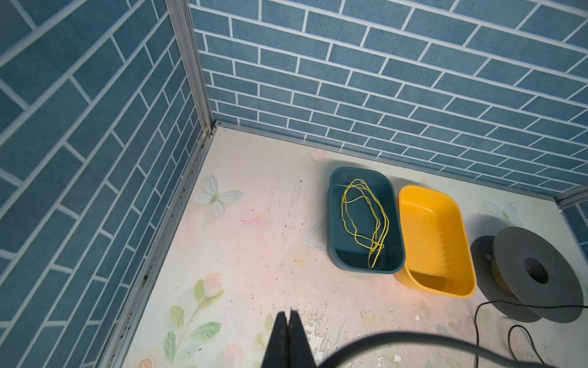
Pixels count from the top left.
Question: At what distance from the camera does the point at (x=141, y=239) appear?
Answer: about 454 mm

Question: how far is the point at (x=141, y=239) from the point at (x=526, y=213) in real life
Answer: about 1079 mm

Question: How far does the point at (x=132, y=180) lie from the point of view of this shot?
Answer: about 388 mm

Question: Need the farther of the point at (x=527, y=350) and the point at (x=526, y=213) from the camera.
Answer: the point at (x=526, y=213)

